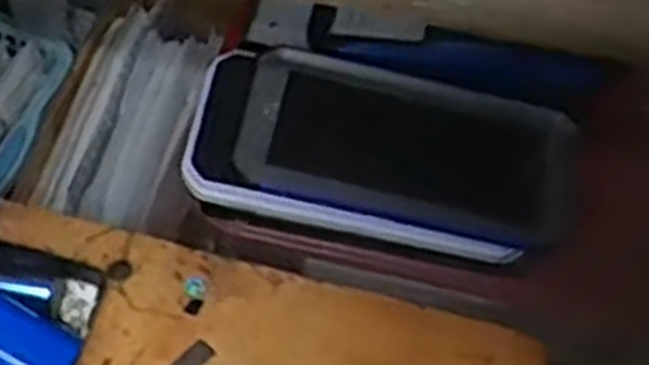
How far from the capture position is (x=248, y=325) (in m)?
0.514

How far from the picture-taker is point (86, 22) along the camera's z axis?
30.92 inches

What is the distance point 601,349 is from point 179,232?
245 millimetres

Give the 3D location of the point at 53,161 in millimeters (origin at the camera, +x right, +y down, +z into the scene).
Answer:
(-168, -13, 648)

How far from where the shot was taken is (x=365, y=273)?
1.907ft

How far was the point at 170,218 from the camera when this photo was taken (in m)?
0.609

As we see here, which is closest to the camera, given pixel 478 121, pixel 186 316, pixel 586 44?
pixel 586 44

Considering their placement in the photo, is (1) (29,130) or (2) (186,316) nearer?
(2) (186,316)

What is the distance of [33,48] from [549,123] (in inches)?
13.79

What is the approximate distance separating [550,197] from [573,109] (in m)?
0.048

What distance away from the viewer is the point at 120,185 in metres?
0.648

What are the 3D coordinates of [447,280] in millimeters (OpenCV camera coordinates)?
(62, 51, 567)

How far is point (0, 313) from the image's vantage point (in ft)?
1.514

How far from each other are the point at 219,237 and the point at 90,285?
4.26 inches

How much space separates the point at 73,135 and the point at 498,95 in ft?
0.847

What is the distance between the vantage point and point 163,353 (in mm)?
503

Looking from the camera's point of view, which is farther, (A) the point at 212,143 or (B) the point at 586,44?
(A) the point at 212,143

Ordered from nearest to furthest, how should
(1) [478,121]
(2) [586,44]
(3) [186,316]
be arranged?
(2) [586,44] → (3) [186,316] → (1) [478,121]

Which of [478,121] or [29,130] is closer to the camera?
[478,121]

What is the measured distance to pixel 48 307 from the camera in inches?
19.19

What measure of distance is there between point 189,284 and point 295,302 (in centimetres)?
5.3

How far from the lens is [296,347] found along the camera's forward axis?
19.98 inches

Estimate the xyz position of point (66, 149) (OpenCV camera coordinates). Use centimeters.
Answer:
(-16.0, -2.1, 65.1)
